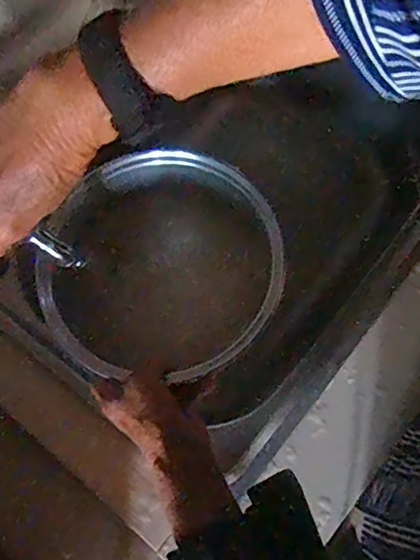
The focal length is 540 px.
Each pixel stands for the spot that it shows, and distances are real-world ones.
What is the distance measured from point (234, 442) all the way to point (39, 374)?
200 millimetres

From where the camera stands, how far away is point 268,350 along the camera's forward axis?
1.736 feet

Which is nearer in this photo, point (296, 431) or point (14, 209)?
point (14, 209)

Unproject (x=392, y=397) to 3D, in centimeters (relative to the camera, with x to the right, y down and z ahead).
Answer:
(17.5, 11.4, 52.1)

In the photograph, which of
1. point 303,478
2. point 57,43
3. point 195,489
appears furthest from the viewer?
point 57,43

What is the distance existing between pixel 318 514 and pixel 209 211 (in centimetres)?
29.7

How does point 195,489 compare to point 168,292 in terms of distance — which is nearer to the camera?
point 195,489

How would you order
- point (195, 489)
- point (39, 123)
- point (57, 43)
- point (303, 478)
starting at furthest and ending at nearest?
point (57, 43) → point (303, 478) → point (195, 489) → point (39, 123)

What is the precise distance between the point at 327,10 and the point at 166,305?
330mm

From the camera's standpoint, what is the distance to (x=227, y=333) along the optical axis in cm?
51.7

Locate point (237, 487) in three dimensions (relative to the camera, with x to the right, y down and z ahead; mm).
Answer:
(25, 190, 484)

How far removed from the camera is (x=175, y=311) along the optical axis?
513mm

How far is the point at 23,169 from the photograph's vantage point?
30.7 cm

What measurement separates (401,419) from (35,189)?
1.290ft

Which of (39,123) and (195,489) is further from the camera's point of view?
(195,489)

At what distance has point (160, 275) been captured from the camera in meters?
0.512

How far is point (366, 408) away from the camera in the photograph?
51.4 cm

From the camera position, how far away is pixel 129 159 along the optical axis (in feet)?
1.578

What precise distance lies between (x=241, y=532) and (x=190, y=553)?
0.037 meters

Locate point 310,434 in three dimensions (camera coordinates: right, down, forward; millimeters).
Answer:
(96, 148, 511)

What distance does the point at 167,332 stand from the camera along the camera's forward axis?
0.509 meters

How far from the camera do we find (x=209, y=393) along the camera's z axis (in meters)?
0.511

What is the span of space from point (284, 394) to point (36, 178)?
0.320 meters
